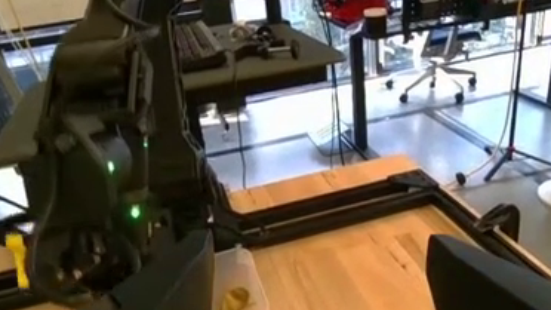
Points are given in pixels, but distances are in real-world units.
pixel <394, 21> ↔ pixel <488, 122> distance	1135 millimetres
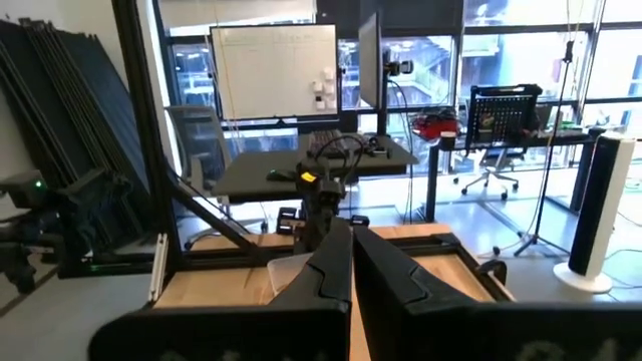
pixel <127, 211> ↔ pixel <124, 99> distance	1020 millimetres
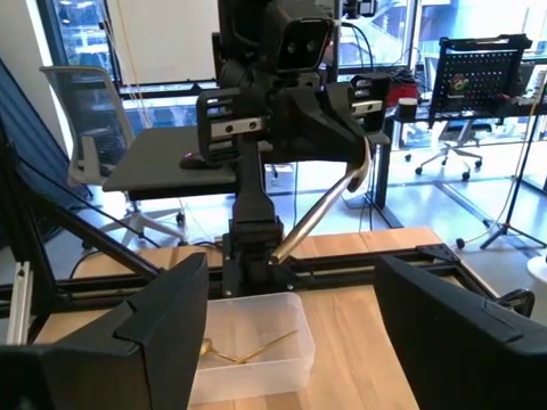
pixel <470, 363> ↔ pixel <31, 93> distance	3485 millimetres
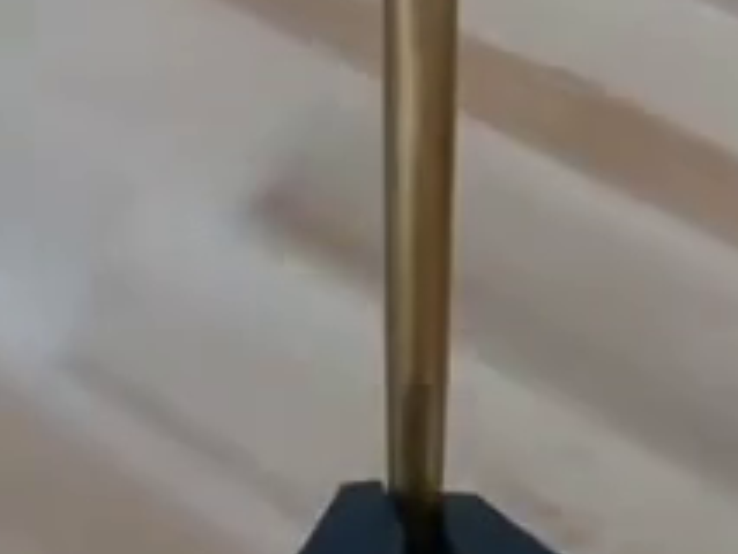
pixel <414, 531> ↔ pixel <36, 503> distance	169 millimetres
